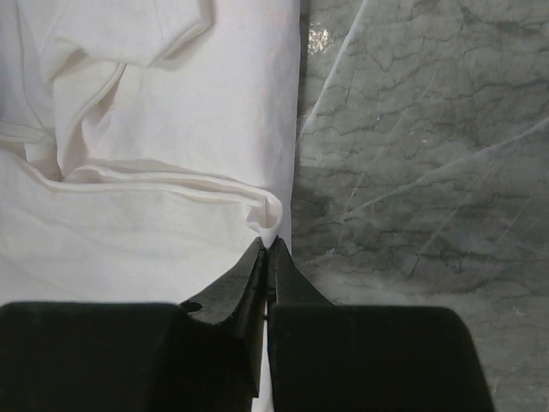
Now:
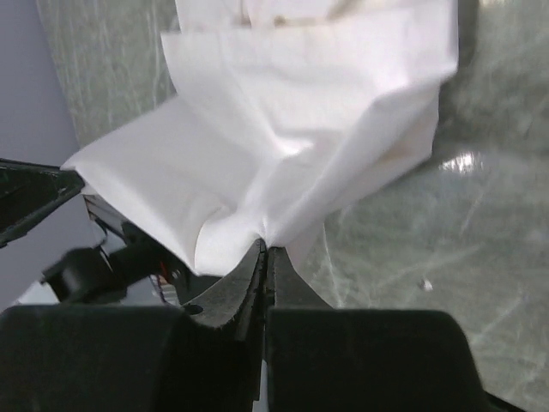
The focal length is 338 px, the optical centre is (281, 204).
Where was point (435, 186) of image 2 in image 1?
hidden
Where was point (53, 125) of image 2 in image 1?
out of view
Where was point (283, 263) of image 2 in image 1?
on the gripper
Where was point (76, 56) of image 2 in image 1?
out of view
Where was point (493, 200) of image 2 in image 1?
hidden
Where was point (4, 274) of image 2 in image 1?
out of view
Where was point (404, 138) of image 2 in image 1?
hidden
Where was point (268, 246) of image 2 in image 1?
on the gripper
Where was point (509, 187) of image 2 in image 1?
hidden
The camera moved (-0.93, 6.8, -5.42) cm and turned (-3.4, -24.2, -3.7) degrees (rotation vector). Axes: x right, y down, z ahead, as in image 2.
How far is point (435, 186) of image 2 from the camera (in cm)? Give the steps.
In image 1: hidden, so can't triangulate
Depth ≈ 22.0 cm
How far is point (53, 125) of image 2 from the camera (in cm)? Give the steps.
In image 1: out of view, so can't triangulate
Depth ≈ 66.6 cm
